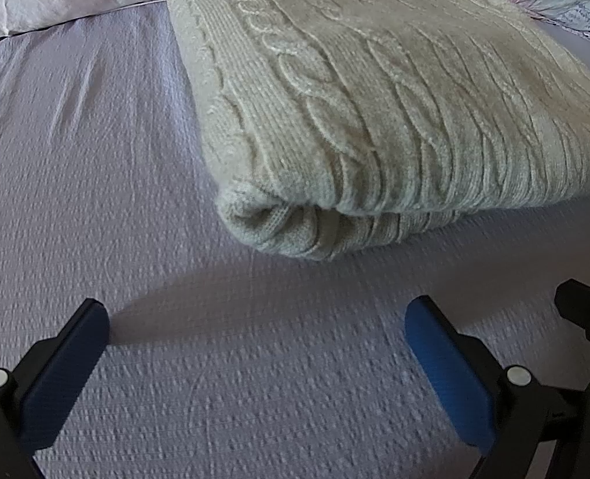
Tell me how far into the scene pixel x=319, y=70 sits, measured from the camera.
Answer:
about 3.8 in
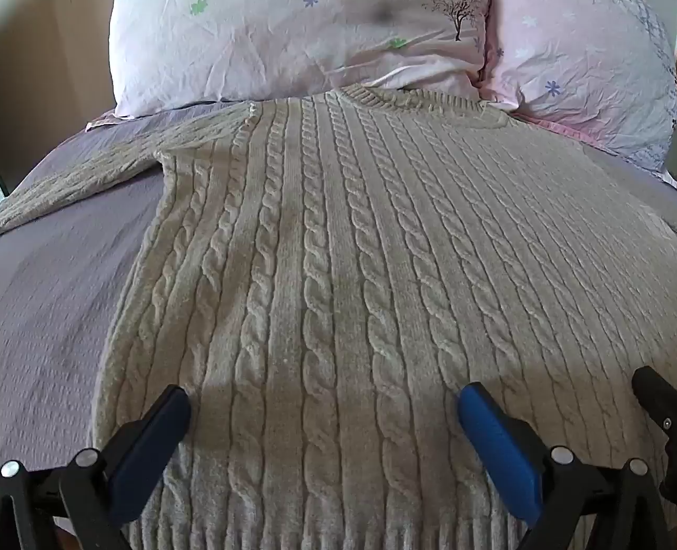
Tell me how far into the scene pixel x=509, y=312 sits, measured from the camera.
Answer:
about 5.5 in
